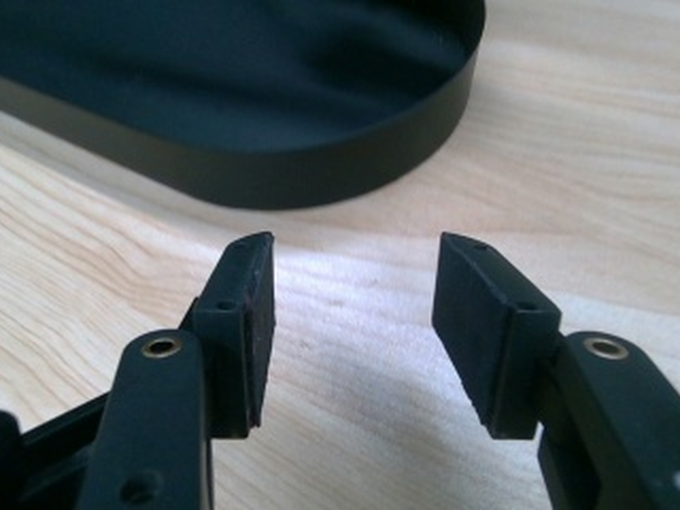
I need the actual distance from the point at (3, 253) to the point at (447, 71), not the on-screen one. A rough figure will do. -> Around 19 cm.
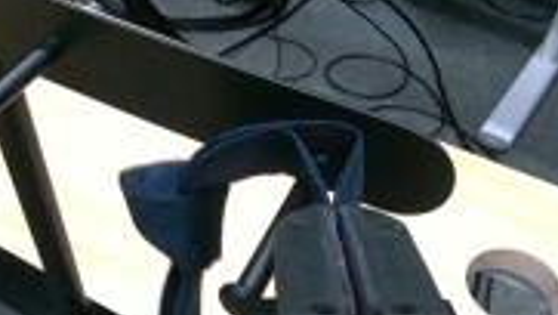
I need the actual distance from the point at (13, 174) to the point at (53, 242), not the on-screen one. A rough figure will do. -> Around 3 cm.
